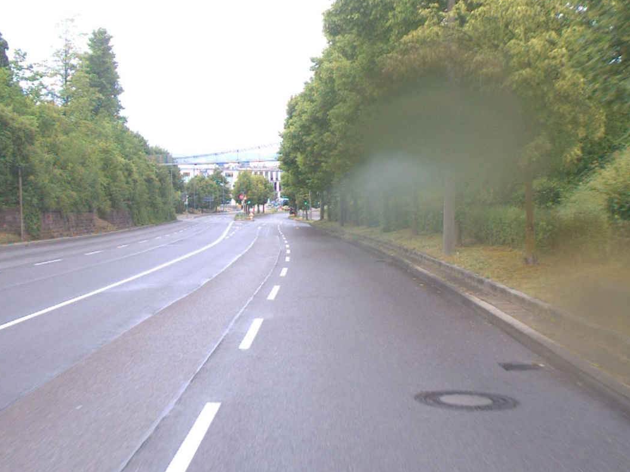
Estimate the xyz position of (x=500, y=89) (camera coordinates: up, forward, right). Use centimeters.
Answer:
(237, 1625, 315)

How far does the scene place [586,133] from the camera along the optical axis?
52.6 ft

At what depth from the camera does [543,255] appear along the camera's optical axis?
19898 mm

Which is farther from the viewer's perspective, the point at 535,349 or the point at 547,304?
the point at 547,304

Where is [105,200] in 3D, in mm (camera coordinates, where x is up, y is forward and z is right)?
(2189, 63232, -13608)

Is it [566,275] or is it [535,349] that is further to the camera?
[566,275]

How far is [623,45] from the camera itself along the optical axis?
859 cm

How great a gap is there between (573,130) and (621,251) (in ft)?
7.83

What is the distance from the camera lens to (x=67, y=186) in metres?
46.7

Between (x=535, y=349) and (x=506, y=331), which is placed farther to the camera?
(x=506, y=331)

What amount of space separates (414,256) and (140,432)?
73.5 ft

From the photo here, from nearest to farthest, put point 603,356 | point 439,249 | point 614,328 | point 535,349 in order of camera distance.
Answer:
point 603,356 → point 614,328 → point 535,349 → point 439,249

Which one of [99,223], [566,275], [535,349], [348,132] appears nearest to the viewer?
[535,349]

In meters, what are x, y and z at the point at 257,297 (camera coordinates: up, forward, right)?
(-1.04, 17.12, -1.02)

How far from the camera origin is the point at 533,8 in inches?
654

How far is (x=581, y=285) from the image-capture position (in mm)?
14194

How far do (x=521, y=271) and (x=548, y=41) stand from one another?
3.95 m

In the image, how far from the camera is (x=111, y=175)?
215 ft

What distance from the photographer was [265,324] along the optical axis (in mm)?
13010

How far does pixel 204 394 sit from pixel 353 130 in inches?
1105

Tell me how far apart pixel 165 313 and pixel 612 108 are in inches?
302

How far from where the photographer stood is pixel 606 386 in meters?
8.31

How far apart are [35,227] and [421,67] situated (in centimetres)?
2589
